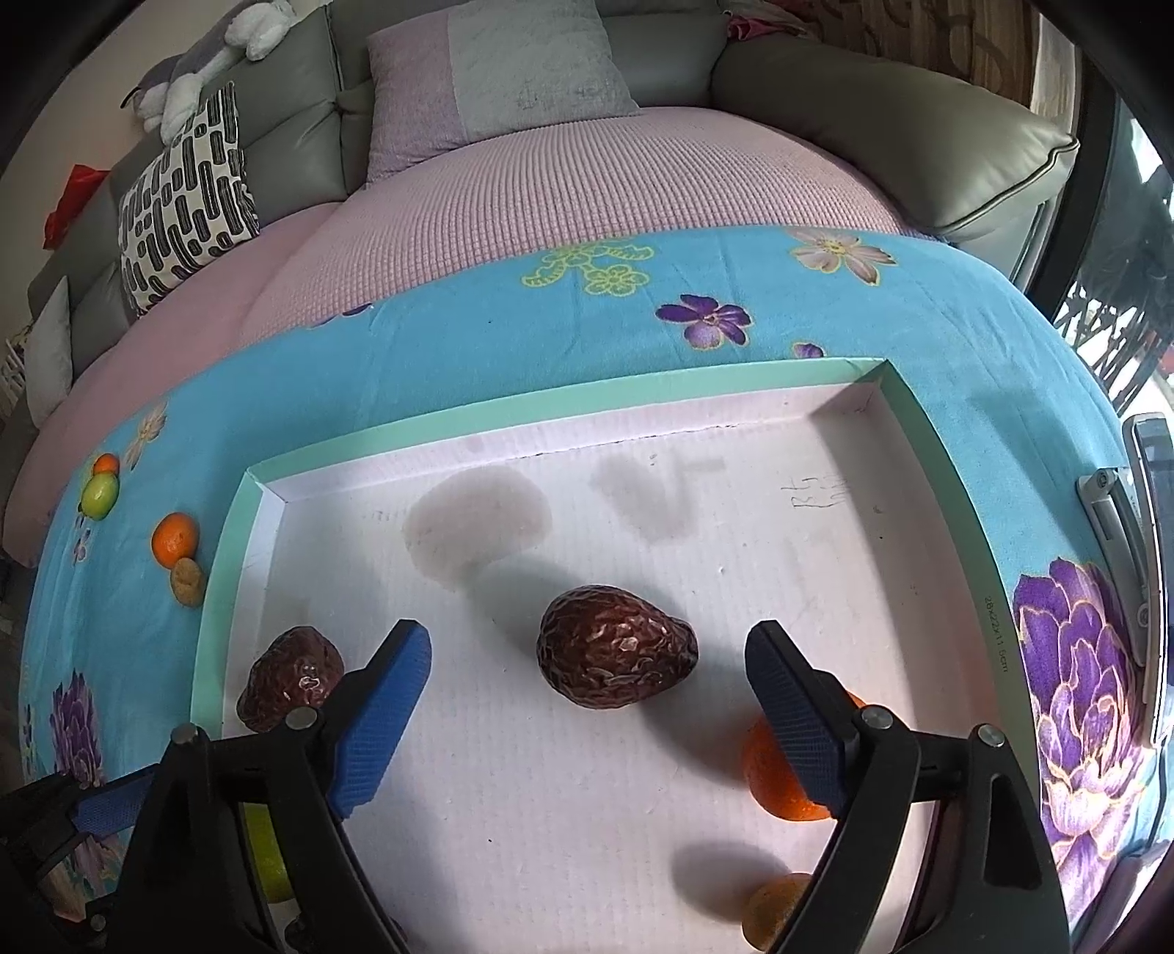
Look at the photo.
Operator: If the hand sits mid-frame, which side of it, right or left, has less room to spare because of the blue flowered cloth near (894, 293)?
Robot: Right
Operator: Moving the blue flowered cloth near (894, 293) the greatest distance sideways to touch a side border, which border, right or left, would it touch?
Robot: Left
